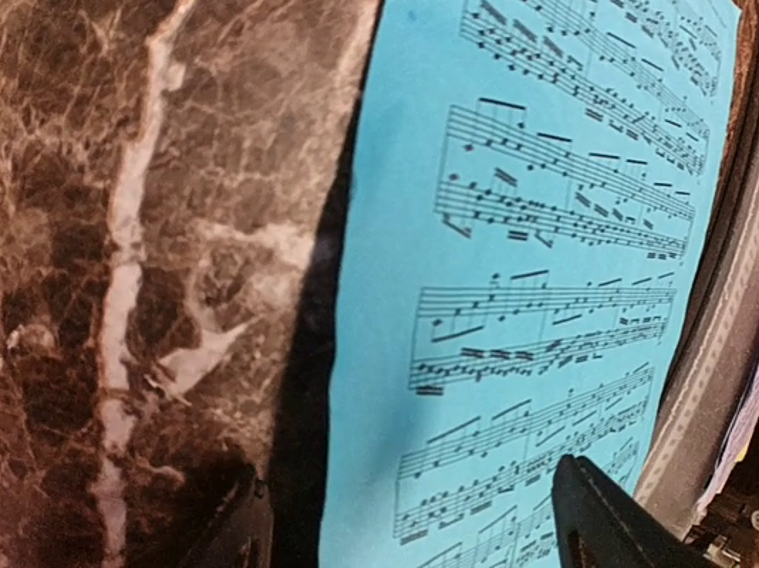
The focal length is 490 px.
I want to touch the blue sheet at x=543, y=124. How should I move, in my own frame? No need to be exact. Answer: 34mm right, 62mm up, 62mm forward
